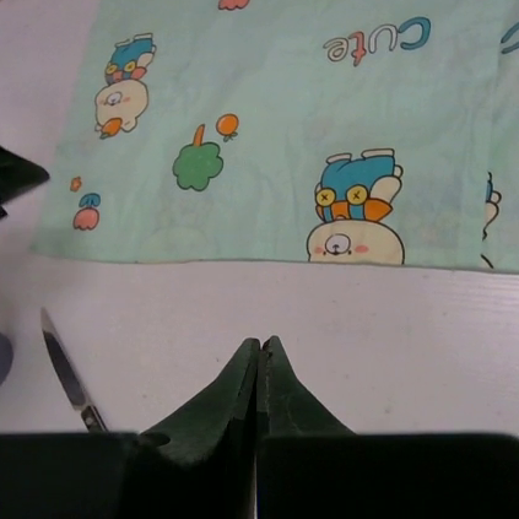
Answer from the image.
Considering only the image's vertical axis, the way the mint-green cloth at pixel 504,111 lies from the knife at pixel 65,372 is up.
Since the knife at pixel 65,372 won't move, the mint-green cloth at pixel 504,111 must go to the left in the image to meet it.
